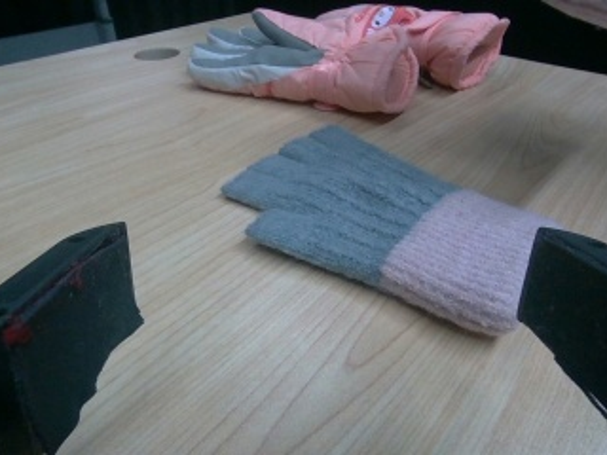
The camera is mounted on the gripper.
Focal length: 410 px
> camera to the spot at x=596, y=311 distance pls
~7.6 centimeters.
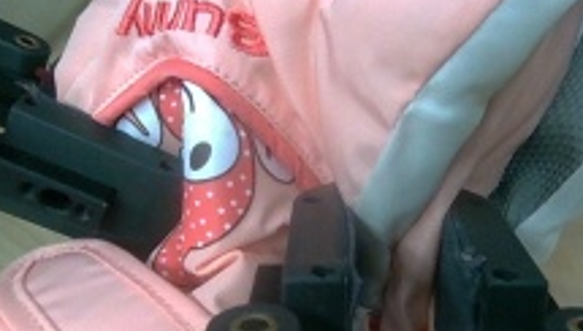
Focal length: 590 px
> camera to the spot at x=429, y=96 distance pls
~8.2 centimeters.
